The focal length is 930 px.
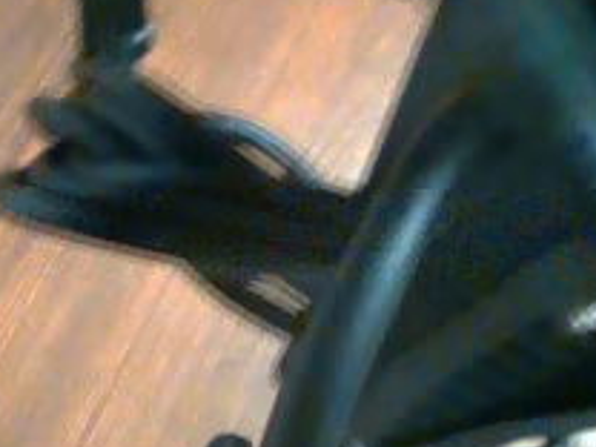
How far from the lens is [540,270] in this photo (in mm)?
113

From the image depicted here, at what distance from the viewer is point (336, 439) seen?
80mm

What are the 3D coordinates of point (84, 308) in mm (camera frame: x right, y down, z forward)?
(-86, 33, 377)

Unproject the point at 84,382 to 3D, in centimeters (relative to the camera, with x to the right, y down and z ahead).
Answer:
(-8.3, 6.1, 36.7)

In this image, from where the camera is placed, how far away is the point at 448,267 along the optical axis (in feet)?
0.395

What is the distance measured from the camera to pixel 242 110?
42.3 centimetres

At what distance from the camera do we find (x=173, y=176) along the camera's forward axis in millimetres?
162

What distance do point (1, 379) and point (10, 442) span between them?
2.4 cm

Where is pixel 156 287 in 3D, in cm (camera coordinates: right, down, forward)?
(-5.8, 2.6, 38.6)

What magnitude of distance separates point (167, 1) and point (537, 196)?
13.98 inches

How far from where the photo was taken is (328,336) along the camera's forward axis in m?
0.081

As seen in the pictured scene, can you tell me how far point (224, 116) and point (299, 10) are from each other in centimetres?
7.2

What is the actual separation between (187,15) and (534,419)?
1.069ft

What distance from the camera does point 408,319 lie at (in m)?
0.129

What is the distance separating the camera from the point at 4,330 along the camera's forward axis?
368mm

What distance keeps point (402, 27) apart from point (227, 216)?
12.70 inches

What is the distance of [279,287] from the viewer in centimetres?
15.1

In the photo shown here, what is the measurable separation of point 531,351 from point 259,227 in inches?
1.83
